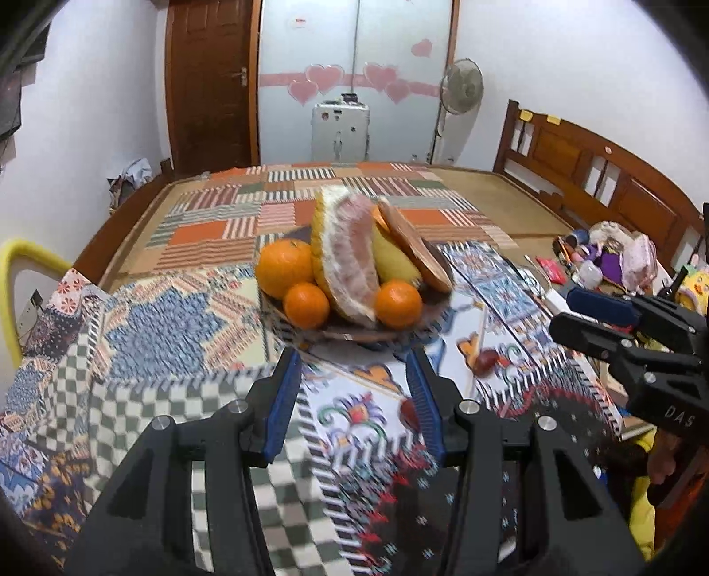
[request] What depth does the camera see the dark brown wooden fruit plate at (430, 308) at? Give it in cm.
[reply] 23.5 centimetres
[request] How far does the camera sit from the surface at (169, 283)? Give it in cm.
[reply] 27.3 centimetres
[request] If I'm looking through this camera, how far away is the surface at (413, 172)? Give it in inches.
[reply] 48.3 inches
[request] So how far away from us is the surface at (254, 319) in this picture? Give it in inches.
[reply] 9.6 inches
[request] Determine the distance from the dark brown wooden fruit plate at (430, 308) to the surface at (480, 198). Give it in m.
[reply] 1.046 metres
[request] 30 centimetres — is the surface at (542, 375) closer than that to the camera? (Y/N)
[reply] Y
